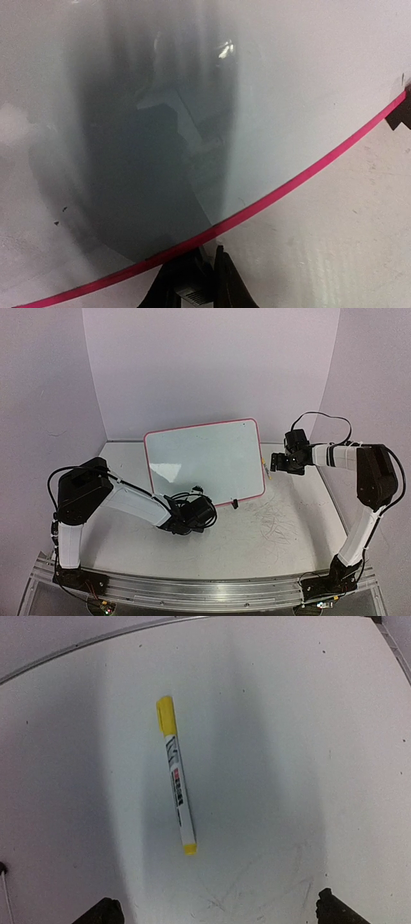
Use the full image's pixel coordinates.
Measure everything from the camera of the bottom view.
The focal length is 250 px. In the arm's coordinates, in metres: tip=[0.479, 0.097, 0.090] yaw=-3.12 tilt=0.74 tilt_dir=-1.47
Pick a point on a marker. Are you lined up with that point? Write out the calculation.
Marker: pixel (176, 778)
Spot straight below the gripper: (228, 888)
Offset right in the picture ≈ -0.042 m
Offset up in the picture ≈ 0.089 m
Picture right, in the arm's axes = (cos(yaw), sin(yaw)) = (cos(-3.12), sin(-3.12)) = (-1.000, -0.022)
Picture up, in the arm's axes = (-sin(yaw), cos(yaw)) = (0.022, -1.000)
Move = offset right * picture right + offset up * picture up = -0.042 * (-1.000, -0.022) + 0.089 * (0.022, -1.000) = (0.044, -0.088) m
Goal = tip + move = (0.479, 0.097) + (0.044, -0.088) = (0.523, 0.009) m
Distance to move = sqrt(0.044^2 + (-0.088)^2) = 0.098 m
Lined up (within 0.02 m)? 0.098 >= 0.02, so no
